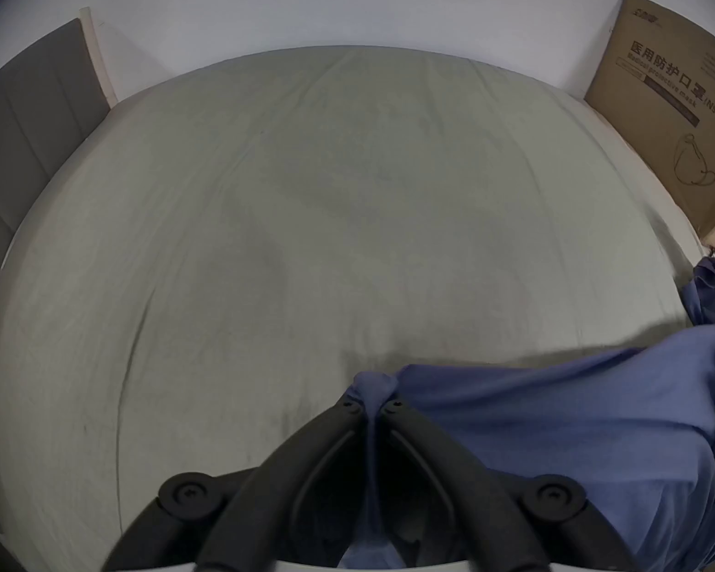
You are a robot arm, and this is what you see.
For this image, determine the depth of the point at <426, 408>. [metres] 0.115 m.
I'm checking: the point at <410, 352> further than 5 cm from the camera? yes
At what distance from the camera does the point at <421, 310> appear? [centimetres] Around 13.7 cm.
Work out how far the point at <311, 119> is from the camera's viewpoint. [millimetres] Around 234 mm.
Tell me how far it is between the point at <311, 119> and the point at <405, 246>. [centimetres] About 18.5 cm.
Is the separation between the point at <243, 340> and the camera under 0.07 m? no
